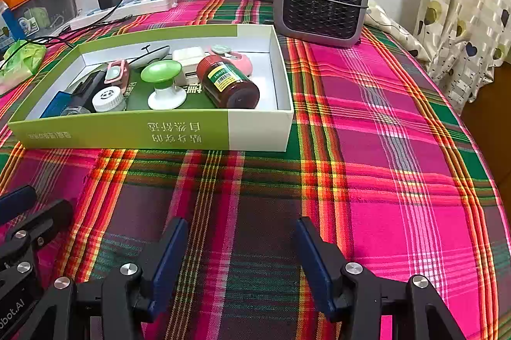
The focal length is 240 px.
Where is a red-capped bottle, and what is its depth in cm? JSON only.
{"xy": [226, 85], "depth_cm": 15.4}
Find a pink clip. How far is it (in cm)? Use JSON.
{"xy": [120, 80], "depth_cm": 18.9}
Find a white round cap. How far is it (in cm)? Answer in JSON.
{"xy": [109, 97], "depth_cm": 16.7}
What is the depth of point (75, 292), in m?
0.06
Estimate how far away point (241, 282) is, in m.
0.11
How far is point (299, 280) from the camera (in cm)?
10.7
